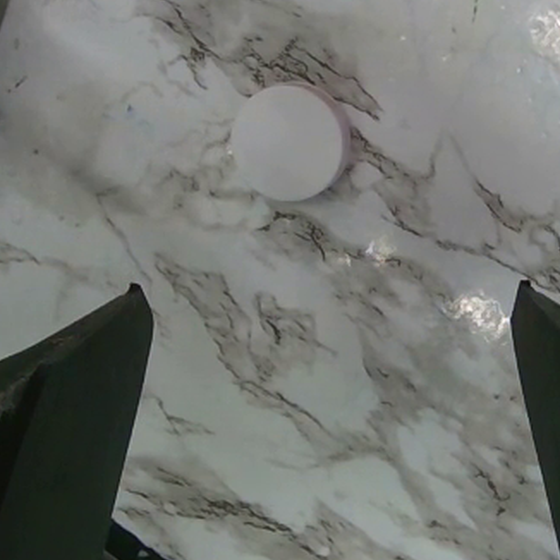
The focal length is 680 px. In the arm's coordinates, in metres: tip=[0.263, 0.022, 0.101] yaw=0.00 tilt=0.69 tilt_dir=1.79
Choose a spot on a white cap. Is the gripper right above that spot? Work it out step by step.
White cap: at (287, 143)
Spot straight below the gripper: (384, 228)
Offset right in the image ≈ -0.031 m
Offset up in the image ≈ 0.031 m
Image right, in the arm's axes = (cos(yaw), sin(yaw)) = (cos(0.00), sin(0.00)) = (1.000, 0.000)
Image up, in the arm's axes = (-sin(yaw), cos(yaw)) = (0.000, 1.000)
Move = offset right · image right + offset up · image up = -0.031 · (1.000, 0.000) + 0.031 · (0.000, 1.000) = (-0.031, 0.031) m
Target = tip + move = (0.263, 0.022) + (-0.031, 0.031) = (0.232, 0.053) m
Distance to move = √((-0.031)² + 0.031²) = 0.044 m
Lined up (within 0.02 m)? 0.044 ≥ 0.02, so no
